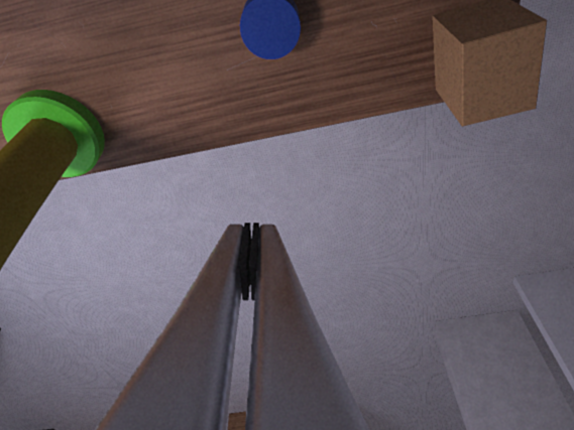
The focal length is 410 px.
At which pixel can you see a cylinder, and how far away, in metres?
[270,23], 0.333 metres

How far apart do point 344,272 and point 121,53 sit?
1512 millimetres

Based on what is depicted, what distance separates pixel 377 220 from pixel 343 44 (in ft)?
4.146

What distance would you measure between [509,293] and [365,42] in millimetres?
1871

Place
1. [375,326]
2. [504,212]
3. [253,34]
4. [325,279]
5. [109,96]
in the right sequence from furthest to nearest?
[375,326] > [325,279] > [504,212] > [109,96] > [253,34]

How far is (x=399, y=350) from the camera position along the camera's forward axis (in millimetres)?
2184

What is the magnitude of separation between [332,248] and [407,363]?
3.380 ft

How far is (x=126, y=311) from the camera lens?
1936 millimetres

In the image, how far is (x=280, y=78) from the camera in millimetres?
389

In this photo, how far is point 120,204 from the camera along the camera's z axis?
1.524m

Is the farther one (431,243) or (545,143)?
(431,243)

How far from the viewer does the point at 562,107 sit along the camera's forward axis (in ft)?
4.234

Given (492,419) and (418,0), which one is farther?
(492,419)

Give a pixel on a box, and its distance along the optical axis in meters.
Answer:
(488,58), 0.302 meters

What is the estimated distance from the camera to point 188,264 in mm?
1732

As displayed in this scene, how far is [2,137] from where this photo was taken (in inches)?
16.80

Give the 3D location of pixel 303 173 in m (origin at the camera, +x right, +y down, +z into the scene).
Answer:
(0.058, -0.146, 1.442)

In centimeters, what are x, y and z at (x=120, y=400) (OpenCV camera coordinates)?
(-3.3, 3.7, 8.1)

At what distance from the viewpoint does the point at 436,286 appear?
6.049ft
